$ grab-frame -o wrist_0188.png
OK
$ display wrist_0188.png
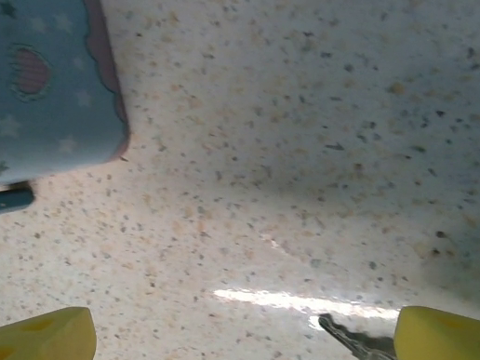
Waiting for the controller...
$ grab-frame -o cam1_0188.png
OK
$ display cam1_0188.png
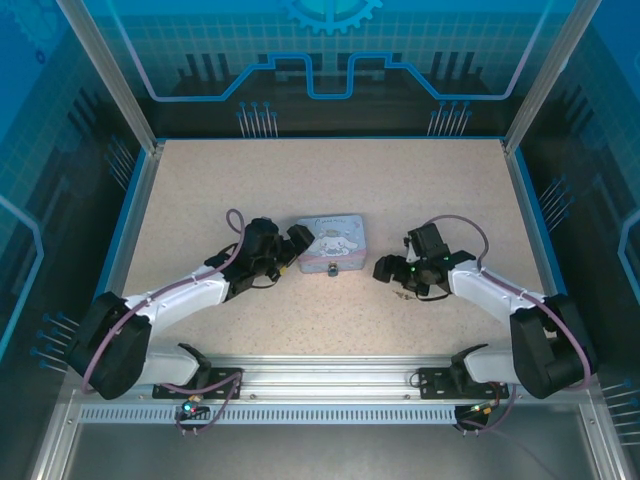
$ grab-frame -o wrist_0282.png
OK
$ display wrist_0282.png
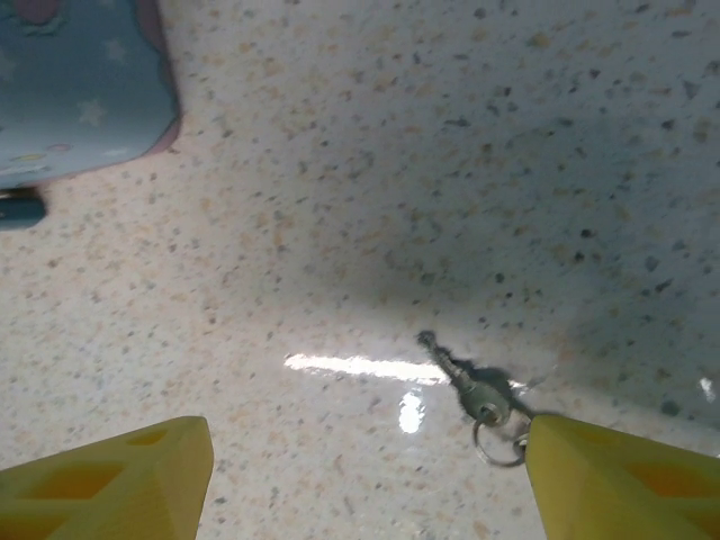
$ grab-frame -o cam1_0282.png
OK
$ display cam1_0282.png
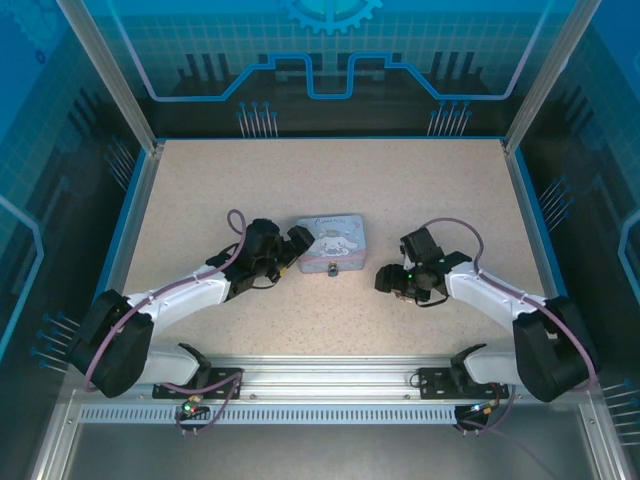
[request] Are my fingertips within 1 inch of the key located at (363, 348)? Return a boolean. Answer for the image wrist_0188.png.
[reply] False
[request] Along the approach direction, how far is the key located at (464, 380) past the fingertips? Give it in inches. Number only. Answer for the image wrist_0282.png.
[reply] 0.9
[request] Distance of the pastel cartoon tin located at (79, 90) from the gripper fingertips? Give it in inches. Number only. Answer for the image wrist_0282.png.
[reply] 4.0
